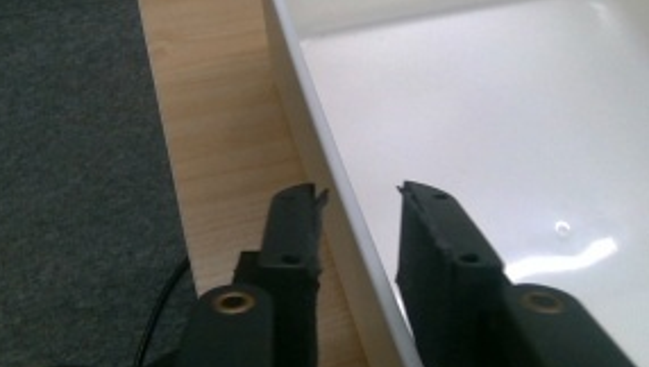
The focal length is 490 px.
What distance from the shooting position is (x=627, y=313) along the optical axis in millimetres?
180

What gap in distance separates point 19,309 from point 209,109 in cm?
73.7

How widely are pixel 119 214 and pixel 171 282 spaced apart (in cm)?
16.5

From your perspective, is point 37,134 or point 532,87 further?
point 37,134

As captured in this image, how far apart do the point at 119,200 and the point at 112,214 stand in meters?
0.028

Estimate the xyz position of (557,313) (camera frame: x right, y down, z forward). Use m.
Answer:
(0.031, 0.018, 0.066)

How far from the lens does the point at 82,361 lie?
0.735 m

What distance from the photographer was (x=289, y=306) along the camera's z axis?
0.073 m

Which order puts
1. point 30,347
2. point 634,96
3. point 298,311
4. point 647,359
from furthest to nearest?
point 30,347, point 634,96, point 647,359, point 298,311

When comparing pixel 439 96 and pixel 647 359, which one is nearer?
pixel 647 359

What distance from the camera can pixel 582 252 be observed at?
0.192 meters

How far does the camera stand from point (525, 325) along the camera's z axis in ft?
0.211

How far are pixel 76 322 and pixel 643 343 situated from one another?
2.598 ft

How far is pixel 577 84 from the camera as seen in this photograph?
23.1 centimetres

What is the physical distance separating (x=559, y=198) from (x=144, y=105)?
902mm

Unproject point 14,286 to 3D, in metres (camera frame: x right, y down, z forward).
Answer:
(-0.506, 0.169, 0.779)

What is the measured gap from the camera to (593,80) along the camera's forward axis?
9.19 inches

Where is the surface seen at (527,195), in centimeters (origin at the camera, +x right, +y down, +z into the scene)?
(8.2, 0.5, 20.2)

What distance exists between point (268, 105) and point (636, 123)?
164 millimetres

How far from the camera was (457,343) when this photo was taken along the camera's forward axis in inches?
2.96

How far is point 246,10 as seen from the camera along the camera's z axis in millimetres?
249

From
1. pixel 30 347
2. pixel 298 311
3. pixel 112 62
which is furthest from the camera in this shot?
pixel 112 62

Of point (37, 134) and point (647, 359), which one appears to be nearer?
point (647, 359)
